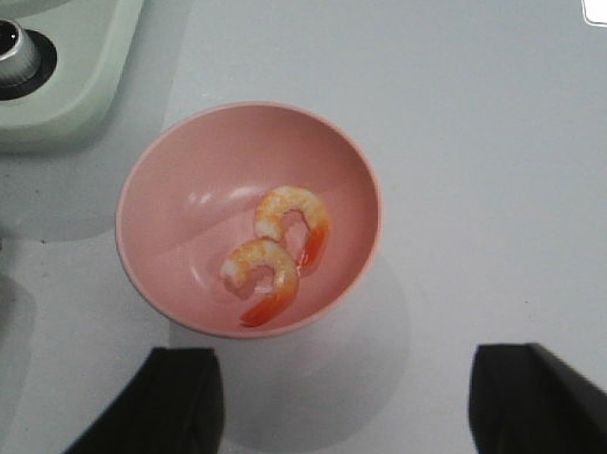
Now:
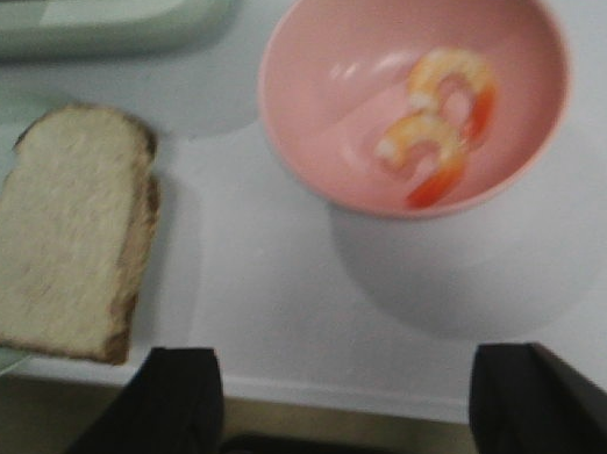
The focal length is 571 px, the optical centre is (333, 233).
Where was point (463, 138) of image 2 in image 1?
[297, 265]
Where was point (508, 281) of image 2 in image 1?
[327, 397]
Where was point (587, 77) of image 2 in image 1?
[403, 224]
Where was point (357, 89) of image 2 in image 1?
[210, 213]
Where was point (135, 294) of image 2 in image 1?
out of view
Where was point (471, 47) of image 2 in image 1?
[311, 189]
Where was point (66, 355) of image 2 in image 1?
out of view
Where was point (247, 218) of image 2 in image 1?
[88, 324]
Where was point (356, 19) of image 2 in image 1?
[213, 154]
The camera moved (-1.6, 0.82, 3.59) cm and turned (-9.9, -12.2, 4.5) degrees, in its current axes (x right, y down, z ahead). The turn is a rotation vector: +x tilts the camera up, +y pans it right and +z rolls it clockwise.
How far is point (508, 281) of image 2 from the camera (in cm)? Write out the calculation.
Same point in image 1: (327, 397)
Lens distortion: small
Corrected for the turn = (327, 397) rotated by (9.9, 12.2, -4.5) degrees = (458, 292)
Parallax in x = 458 - 508 = -50 px
Pixels from centre = 458 - 333 = 125 px
Depth = (focal length * move right - pixels from centre * move ahead) / parallax = (571 * (-1.6) - 125 * 3.59) / (-50) = (-913.6 - 448.75) / (-50) = -1362.35 / (-50) = 27.2 cm
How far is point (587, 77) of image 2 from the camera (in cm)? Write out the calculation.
Same point in image 1: (403, 224)
Lens distortion: small
Corrected for the turn = (403, 224) rotated by (9.9, 12.2, -4.5) degrees = (530, 110)
Parallax in x = 530 - 587 = -57 px
Pixels from centre = 530 - 333 = 197 px
Depth = (focal length * move right - pixels from centre * move ahead) / parallax = (571 * (-1.6) - 197 * 3.59) / (-57) = (-913.6 - 707.23) / (-57) = -1620.83 / (-57) = 28.4 cm
